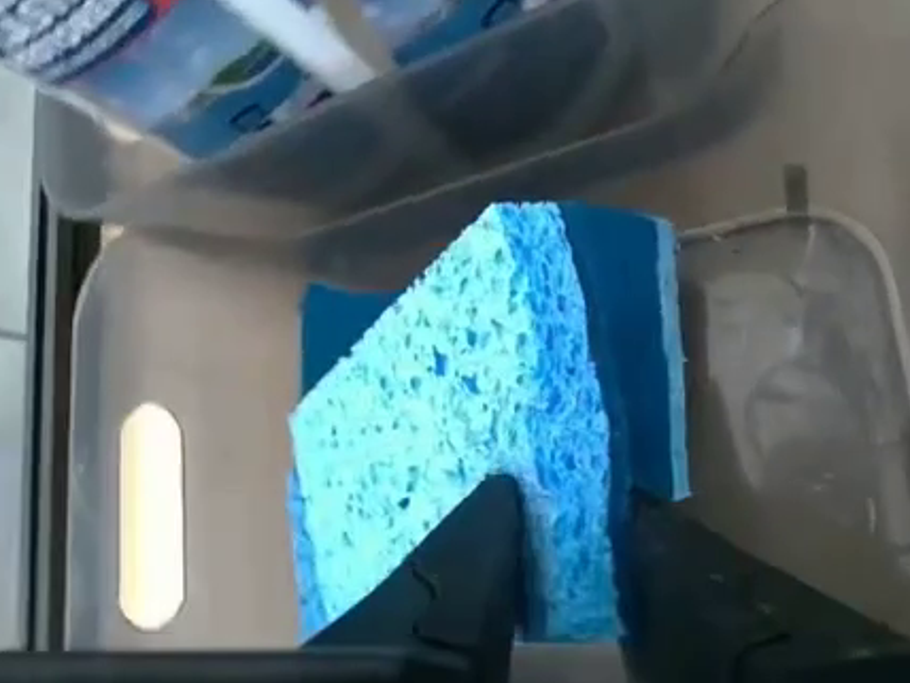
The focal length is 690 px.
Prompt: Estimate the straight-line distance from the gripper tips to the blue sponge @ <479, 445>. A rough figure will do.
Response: Approx. 14 millimeters.

